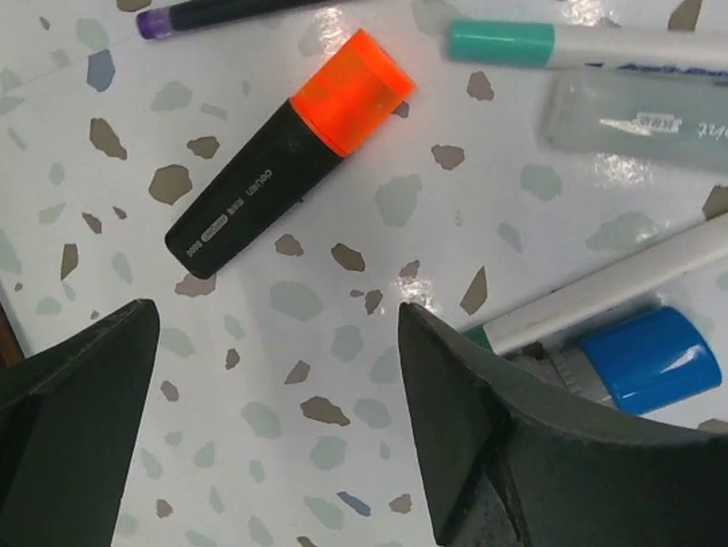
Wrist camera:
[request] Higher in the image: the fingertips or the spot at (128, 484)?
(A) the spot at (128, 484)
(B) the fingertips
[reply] B
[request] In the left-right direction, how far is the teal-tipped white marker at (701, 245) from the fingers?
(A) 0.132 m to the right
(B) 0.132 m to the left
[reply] A
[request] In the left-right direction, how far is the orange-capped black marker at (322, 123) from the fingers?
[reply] 0.014 m to the right
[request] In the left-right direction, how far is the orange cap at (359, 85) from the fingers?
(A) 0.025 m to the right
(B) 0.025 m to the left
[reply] A
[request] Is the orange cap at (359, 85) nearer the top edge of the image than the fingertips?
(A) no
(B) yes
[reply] B
